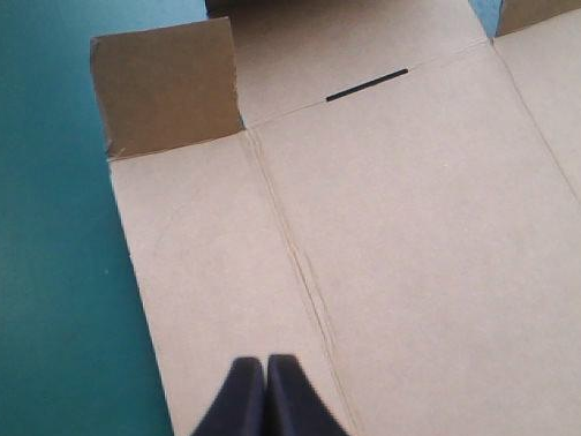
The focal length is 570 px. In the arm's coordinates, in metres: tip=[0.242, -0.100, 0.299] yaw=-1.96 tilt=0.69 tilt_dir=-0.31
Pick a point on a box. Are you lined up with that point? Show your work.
Box: pixel (415, 265)
Spot straight below the gripper: (295, 425)
Gap right in the image ≈ 0.078 m
Gap up in the image ≈ 0.091 m
Image right, in the arm's axes = (cos(yaw), sin(yaw)) = (cos(-1.96), sin(-1.96)) = (-0.379, -0.925)
Image up, in the arm's axes = (-sin(yaw), cos(yaw)) = (0.925, -0.379)
Move = gap right × image right + gap up × image up = 0.078 × (-0.379, -0.925) + 0.091 × (0.925, -0.379) = (0.055, -0.107) m
Target = tip + move = (0.242, -0.100) + (0.055, -0.107) = (0.297, -0.207) m
Distance to move = √(0.055² + (-0.107)²) = 0.120 m
Lined up (within 0.02 m)? 0.120 ≥ 0.02, so no
